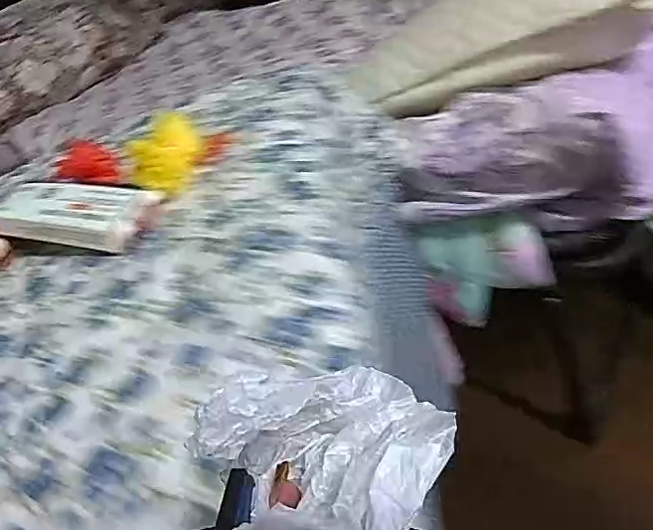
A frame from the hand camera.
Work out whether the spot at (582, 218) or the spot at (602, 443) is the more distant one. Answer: the spot at (602, 443)
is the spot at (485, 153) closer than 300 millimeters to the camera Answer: no
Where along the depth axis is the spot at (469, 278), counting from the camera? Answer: 592 millimeters
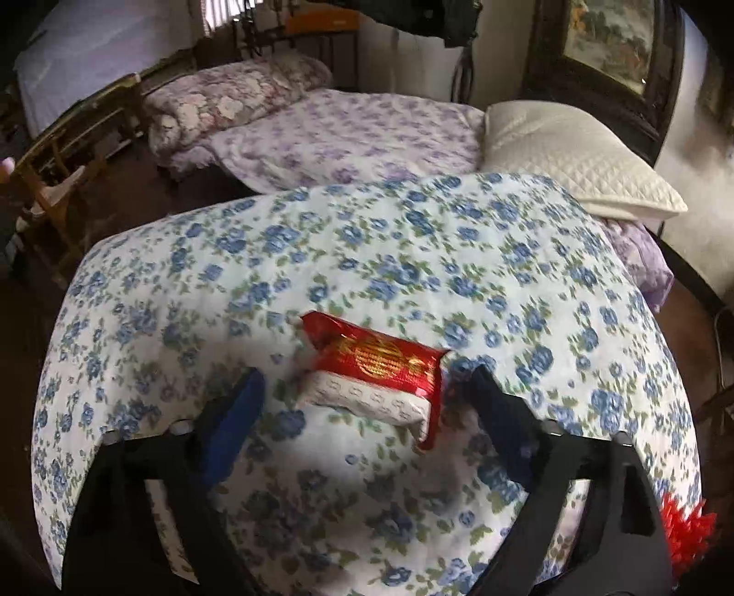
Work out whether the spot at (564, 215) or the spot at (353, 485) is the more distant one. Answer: the spot at (564, 215)
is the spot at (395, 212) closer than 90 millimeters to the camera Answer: no
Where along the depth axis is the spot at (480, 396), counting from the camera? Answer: 95 millimeters
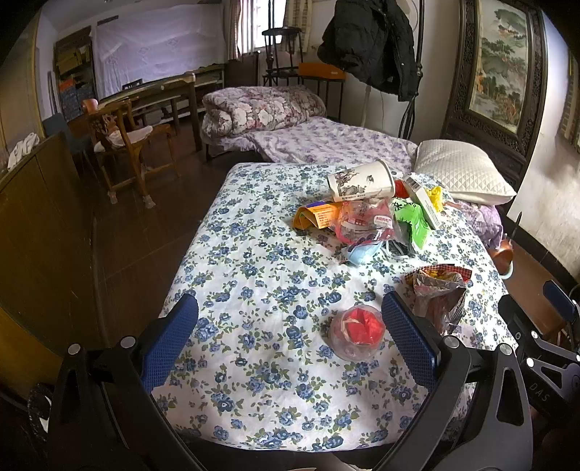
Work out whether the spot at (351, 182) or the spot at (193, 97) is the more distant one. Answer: the spot at (193, 97)
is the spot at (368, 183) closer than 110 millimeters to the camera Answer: no
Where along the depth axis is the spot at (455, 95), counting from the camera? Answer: 836 millimeters
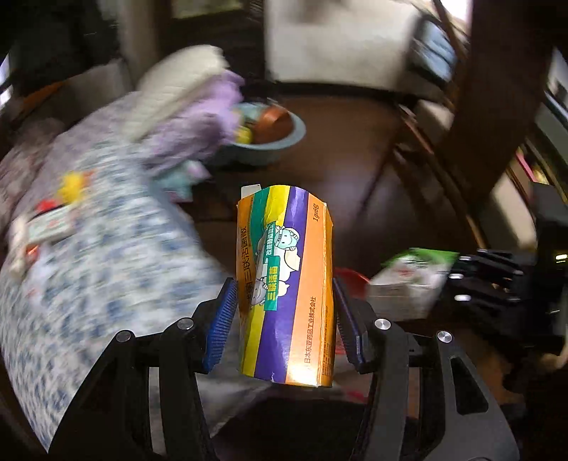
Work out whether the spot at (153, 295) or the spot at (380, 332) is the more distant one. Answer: the spot at (153, 295)
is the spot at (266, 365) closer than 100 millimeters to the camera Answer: yes
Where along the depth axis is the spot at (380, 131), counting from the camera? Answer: 1175 millimeters
